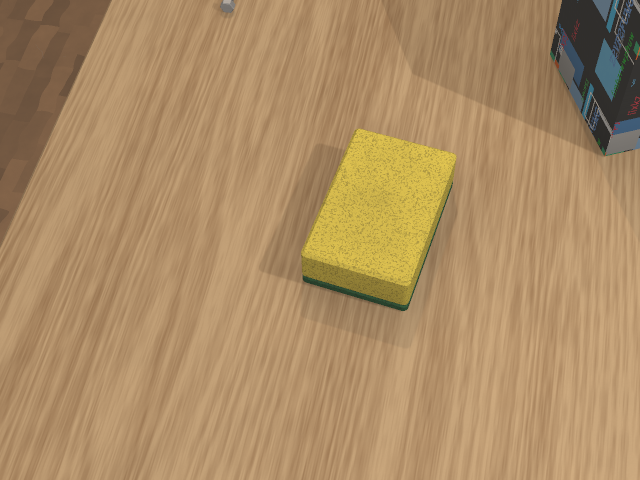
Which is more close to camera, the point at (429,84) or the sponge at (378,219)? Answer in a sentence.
Between the point at (429,84) and the sponge at (378,219), the one closer to the camera is the sponge at (378,219).

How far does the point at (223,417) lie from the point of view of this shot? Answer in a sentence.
The point at (223,417) sits 59.6 cm from the camera.

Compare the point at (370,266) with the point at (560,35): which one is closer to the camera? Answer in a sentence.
Depth-wise, of the point at (370,266) and the point at (560,35), the nearer is the point at (370,266).

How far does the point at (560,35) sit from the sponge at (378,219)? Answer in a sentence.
The vector from the sponge at (378,219) to the point at (560,35) has a length of 20.1 cm.

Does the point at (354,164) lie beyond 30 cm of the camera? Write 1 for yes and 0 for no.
1

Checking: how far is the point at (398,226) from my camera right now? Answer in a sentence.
The depth of the point at (398,226) is 62.9 cm.

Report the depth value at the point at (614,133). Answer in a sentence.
The z-distance from the camera to the point at (614,133) is 67.6 cm.

